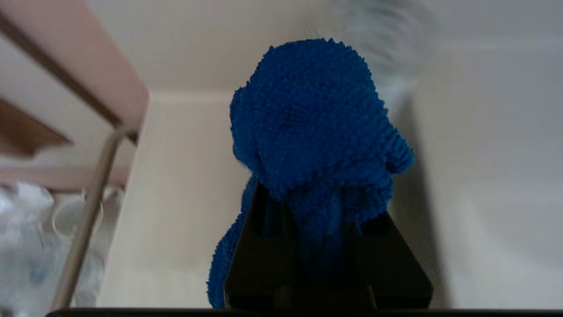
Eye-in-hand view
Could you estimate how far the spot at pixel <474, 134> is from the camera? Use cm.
Around 19.5 cm.
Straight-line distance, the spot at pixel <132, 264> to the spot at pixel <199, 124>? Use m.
Around 0.134 m.
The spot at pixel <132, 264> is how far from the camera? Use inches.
Around 8.8 in.
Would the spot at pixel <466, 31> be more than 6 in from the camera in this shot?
Yes.
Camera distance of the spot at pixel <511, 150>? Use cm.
Around 18.8 cm.
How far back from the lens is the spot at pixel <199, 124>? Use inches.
Around 10.9 in.
